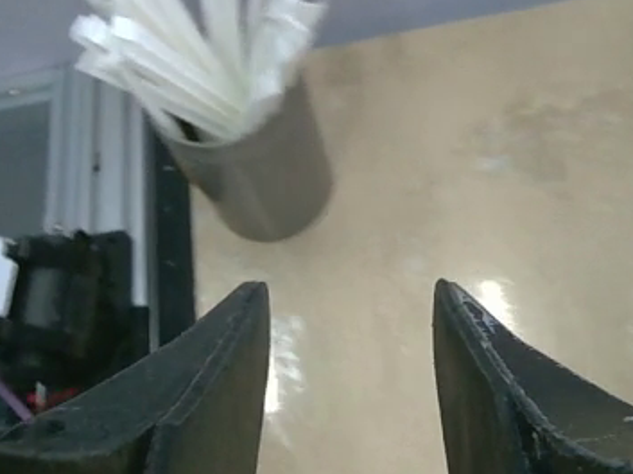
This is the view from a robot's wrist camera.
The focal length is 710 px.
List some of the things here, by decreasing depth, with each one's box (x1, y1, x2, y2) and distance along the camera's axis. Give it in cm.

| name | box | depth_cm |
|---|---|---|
| gray metal cup | [163, 79, 334, 242] | 51.1 |
| white paper straw | [111, 16, 242, 115] | 41.3 |

